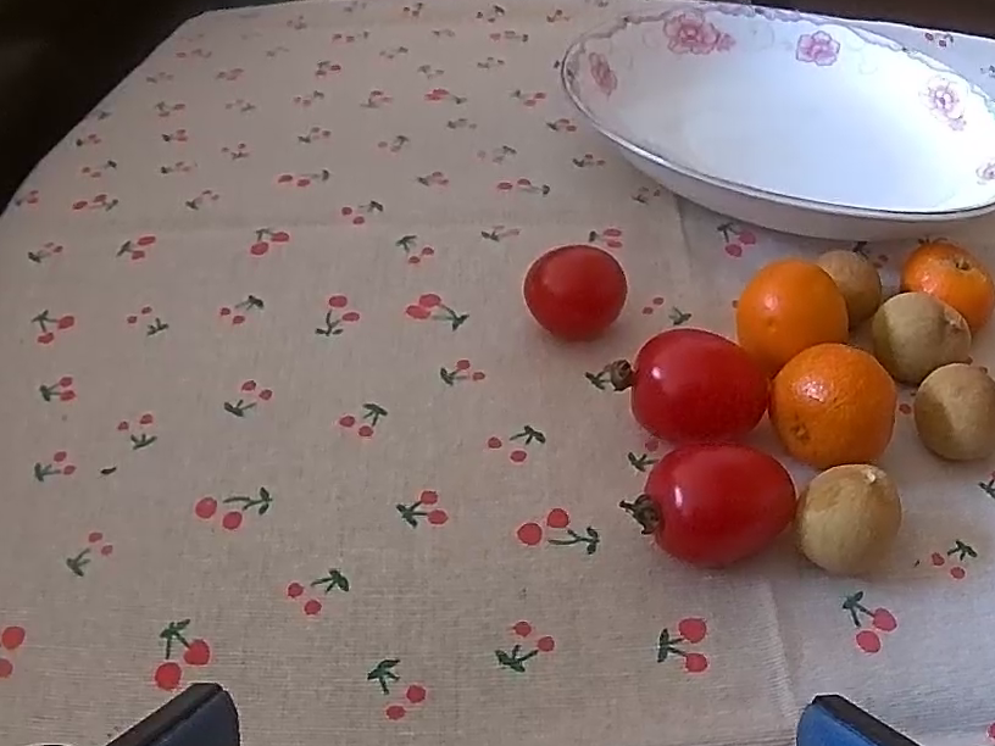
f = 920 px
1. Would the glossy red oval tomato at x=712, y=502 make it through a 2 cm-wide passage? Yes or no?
no
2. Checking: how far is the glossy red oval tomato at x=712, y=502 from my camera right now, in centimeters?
20.0 cm
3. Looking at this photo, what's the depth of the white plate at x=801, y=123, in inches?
13.7 in
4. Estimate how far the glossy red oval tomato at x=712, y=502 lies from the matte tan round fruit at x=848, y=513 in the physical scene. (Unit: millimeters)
32 mm
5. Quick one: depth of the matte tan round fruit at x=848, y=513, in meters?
0.199 m
